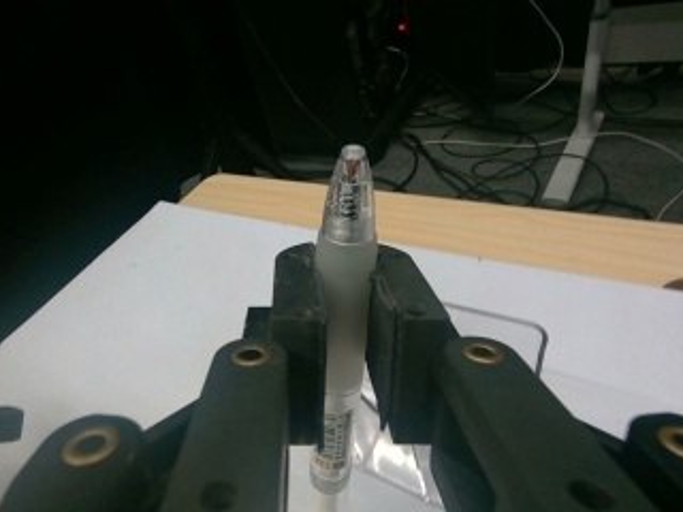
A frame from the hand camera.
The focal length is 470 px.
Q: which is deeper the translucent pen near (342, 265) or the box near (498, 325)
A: the box
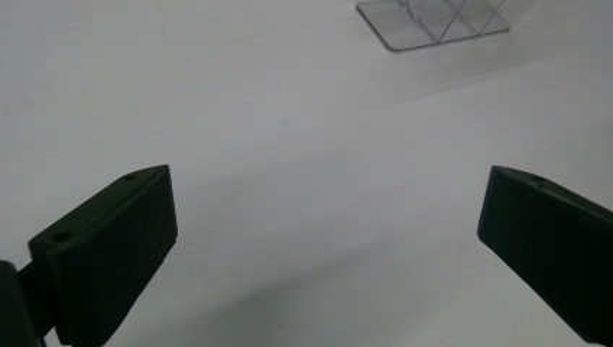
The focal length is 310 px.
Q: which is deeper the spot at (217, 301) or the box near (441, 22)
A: the box near (441, 22)
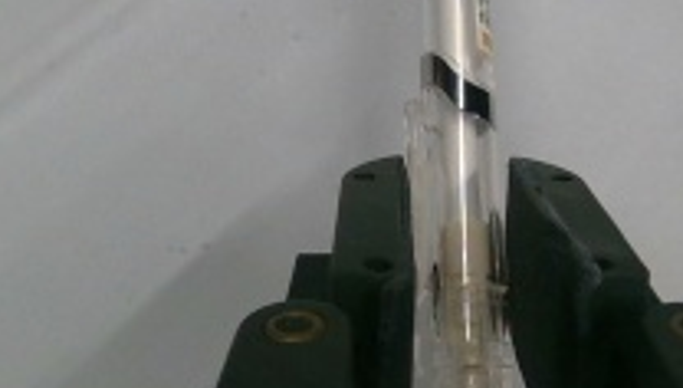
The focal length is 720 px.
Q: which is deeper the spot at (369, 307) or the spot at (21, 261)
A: the spot at (21, 261)
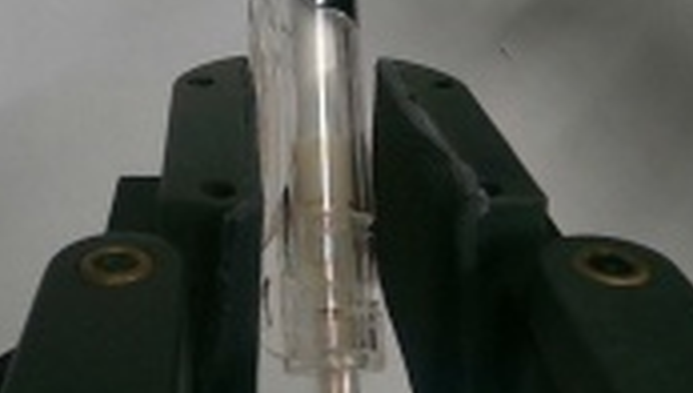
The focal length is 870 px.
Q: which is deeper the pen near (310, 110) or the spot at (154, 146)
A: the spot at (154, 146)
